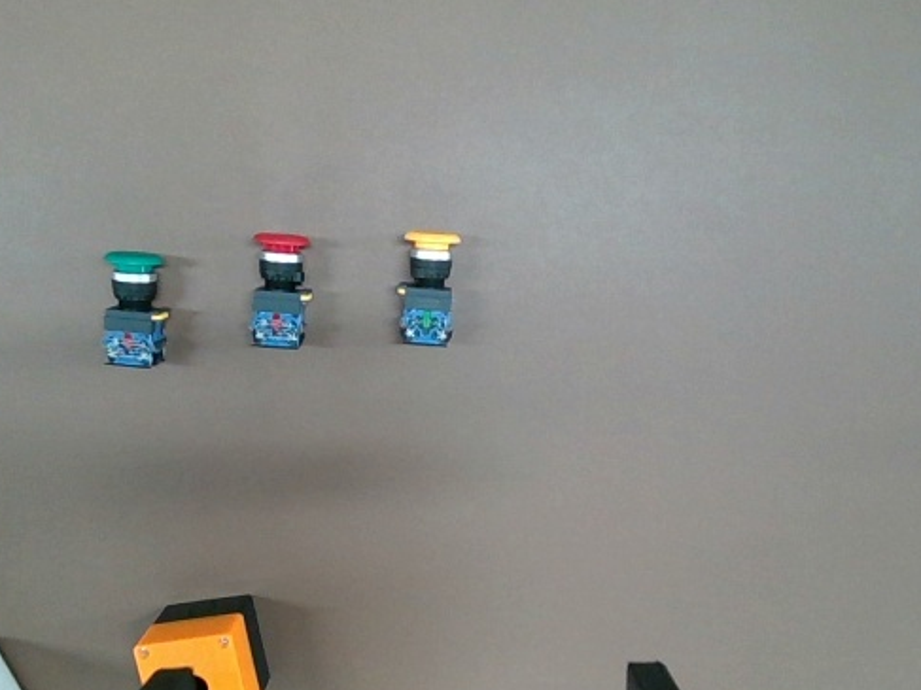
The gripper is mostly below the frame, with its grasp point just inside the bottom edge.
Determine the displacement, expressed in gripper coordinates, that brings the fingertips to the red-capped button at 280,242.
0.107 m to the left / 0.134 m up / 0.348 m forward

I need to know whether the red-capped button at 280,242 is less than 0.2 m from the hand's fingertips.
No

